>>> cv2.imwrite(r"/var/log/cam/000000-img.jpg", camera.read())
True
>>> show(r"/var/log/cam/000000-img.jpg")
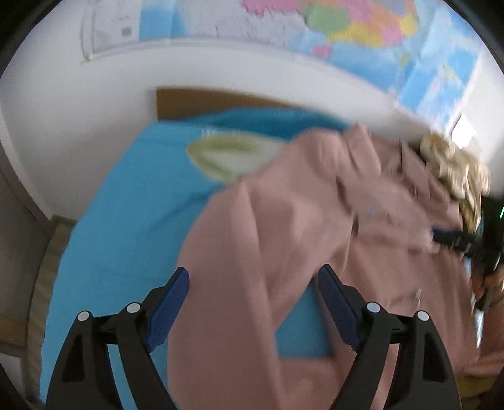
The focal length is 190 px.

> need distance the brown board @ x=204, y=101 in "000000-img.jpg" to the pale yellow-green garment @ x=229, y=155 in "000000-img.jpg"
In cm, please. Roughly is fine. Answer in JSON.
{"answer_cm": 15}
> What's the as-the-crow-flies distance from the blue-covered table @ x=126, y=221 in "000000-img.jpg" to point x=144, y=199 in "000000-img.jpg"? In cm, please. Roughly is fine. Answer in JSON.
{"answer_cm": 3}
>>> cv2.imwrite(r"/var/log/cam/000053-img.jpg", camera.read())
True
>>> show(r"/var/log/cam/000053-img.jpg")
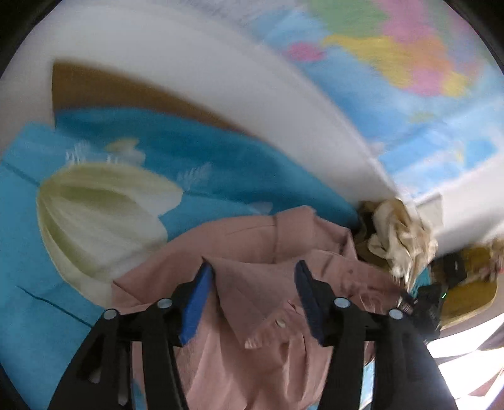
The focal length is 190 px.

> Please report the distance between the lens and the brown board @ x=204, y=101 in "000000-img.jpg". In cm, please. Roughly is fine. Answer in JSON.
{"answer_cm": 30}
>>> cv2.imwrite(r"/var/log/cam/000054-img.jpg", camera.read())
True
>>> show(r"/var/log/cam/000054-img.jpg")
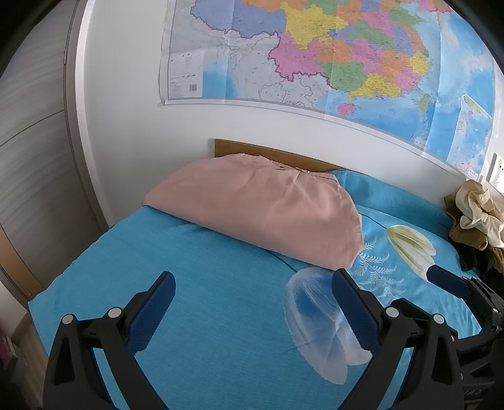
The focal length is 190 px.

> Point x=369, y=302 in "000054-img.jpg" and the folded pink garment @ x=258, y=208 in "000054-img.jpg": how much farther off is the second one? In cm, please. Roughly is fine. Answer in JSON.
{"answer_cm": 18}
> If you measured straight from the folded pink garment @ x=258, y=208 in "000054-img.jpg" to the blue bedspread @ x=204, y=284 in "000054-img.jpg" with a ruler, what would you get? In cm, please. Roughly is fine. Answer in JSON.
{"answer_cm": 12}
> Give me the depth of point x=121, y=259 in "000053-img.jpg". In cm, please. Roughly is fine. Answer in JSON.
{"answer_cm": 14}
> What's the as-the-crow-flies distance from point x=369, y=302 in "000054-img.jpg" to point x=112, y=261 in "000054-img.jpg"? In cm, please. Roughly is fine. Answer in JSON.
{"answer_cm": 27}
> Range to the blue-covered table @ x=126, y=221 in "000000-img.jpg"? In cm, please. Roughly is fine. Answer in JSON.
{"answer_cm": 17}
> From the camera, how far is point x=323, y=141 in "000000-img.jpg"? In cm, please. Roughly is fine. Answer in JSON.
{"answer_cm": 25}
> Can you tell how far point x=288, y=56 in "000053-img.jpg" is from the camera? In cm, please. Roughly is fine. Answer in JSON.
{"answer_cm": 15}
